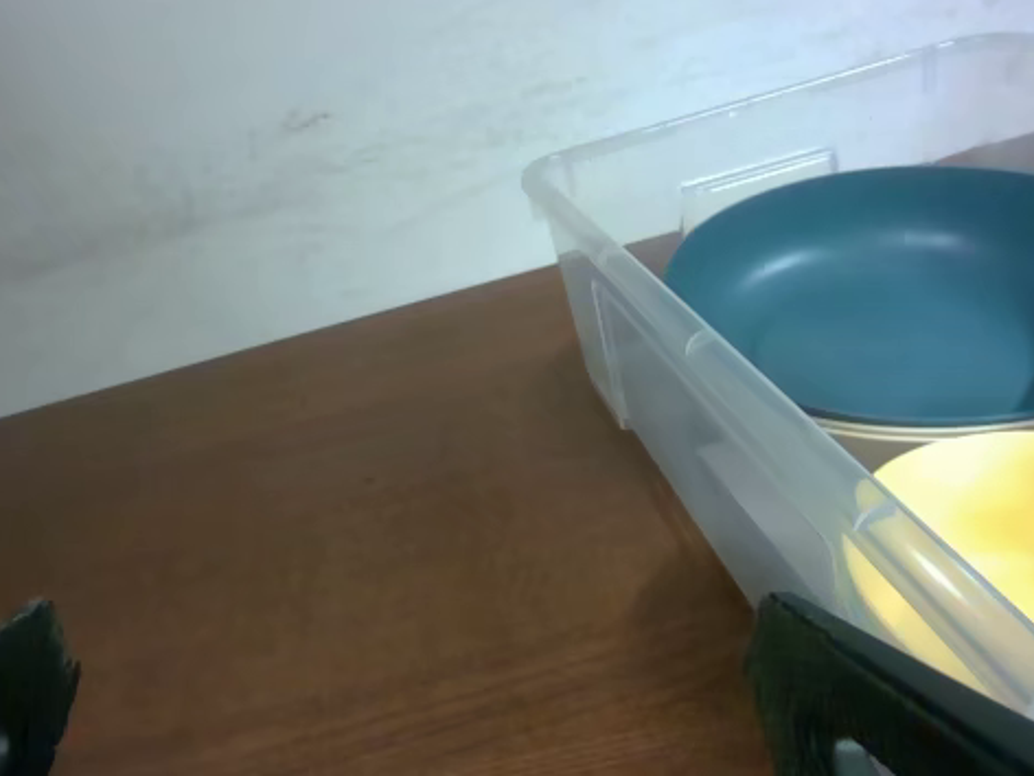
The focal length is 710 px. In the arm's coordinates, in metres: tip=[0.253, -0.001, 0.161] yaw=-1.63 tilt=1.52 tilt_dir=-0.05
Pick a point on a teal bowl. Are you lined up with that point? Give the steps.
Teal bowl: at (872, 283)
Going straight down, the gripper lands: below the image
Offset right in the image ~ 0.229 m
Offset up in the image ~ 0.301 m
Image right, in the arm's axes = (cos(yaw), sin(yaw)) = (cos(-1.63), sin(-1.63)) = (-0.059, -0.998)
Image up, in the arm's axes = (-sin(yaw), cos(yaw)) = (0.998, -0.059)
Move = offset right * image right + offset up * image up = 0.229 * (-0.059, -0.998) + 0.301 * (0.998, -0.059) = (0.287, -0.246) m
New position = tip + move = (0.253, -0.001) + (0.287, -0.246) = (0.540, -0.247) m
Distance to move = sqrt(0.287**2 + (-0.246)**2) = 0.378 m
Lined up (within 0.02 m)? 0.378 >= 0.02, so no
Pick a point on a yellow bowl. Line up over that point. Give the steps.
Yellow bowl: at (1006, 533)
Going straight down, the gripper lands: below the image
Offset right in the image ~ 0.176 m
Offset up in the image ~ 0.121 m
Image right, in the arm's axes = (cos(yaw), sin(yaw)) = (cos(-1.63), sin(-1.63)) = (-0.059, -0.998)
Image up, in the arm's axes = (-sin(yaw), cos(yaw)) = (0.998, -0.059)
Move = offset right * image right + offset up * image up = 0.176 * (-0.059, -0.998) + 0.121 * (0.998, -0.059) = (0.110, -0.183) m
New position = tip + move = (0.253, -0.001) + (0.110, -0.183) = (0.363, -0.184) m
Distance to move = sqrt(0.110**2 + (-0.183)**2) = 0.214 m
Lined up before the move (within 0.02 m)? 0.214 >= 0.02, so no
